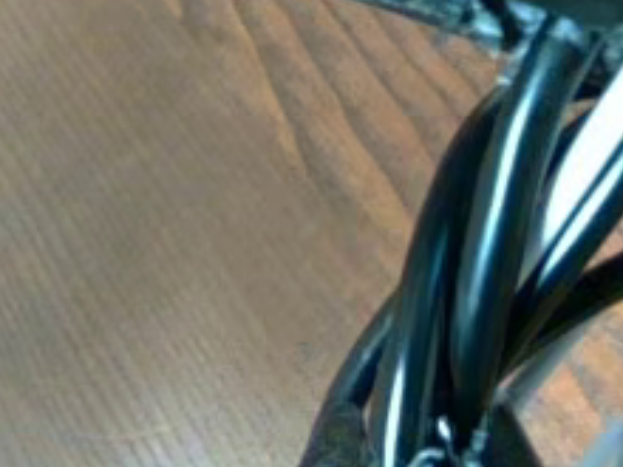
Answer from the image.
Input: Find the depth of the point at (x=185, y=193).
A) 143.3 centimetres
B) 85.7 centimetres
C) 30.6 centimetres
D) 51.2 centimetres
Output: C
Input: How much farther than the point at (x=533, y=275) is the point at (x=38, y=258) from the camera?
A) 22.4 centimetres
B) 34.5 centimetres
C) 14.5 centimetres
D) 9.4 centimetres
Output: A
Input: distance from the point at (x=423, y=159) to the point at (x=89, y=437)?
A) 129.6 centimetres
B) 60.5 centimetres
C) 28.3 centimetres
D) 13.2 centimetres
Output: D
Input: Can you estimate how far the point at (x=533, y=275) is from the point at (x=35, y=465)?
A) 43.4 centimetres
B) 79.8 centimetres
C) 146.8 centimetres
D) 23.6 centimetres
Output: D
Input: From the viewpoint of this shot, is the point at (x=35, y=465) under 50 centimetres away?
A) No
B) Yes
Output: B
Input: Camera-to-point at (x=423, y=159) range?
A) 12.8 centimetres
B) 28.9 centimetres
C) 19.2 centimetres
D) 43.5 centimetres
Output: B
